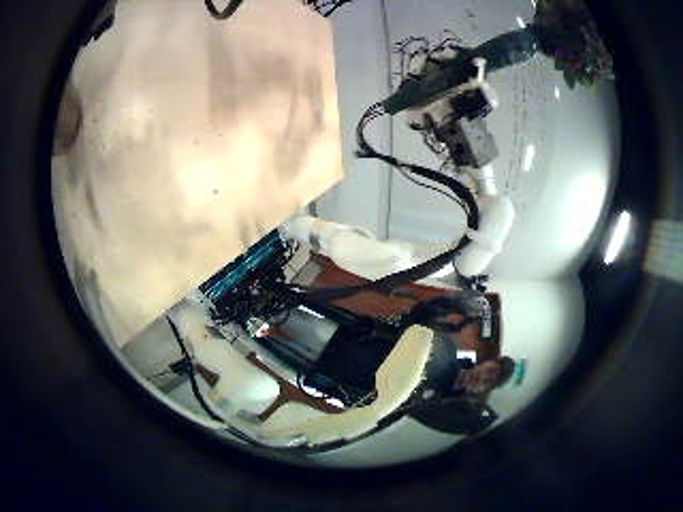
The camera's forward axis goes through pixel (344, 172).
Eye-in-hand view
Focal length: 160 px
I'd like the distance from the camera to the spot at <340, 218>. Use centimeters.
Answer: 160.2 centimeters from the camera.
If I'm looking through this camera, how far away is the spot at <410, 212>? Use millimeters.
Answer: Estimated at 1221 millimeters.
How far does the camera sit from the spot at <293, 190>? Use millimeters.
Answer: Maybe 528 millimeters.
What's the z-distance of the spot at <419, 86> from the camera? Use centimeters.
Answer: Roughly 17.1 centimeters from the viewpoint.
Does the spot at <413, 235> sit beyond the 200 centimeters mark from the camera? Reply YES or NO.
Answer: NO.
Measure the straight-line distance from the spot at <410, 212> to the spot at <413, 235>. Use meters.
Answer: It's about 0.244 meters.
